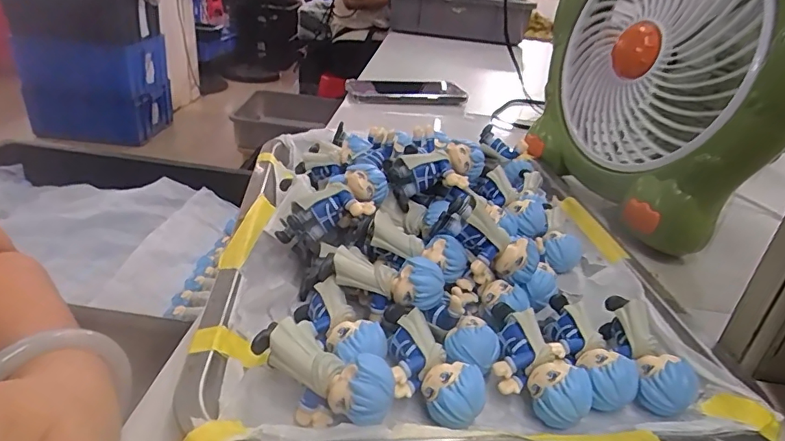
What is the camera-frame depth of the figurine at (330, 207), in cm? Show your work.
Edge pixels: (280, 241), (384, 174)
Actual size across the view ≈ 7.1 cm
Apparent size = √((384 - 280)² + (241 - 174)²) = 124 px
Focal length ≈ 510 px
Depth = focal length × actual size / apparent size = 510 × 7.1 / 124 = 29.2 cm
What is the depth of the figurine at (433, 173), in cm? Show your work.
Edge pixels: (391, 188), (483, 152)
Actual size across the view ≈ 6.1 cm
Apparent size = √((483 - 391)² + (188 - 152)²) = 99 px
Depth = focal length × actual size / apparent size = 510 × 6.1 / 99 = 31.4 cm
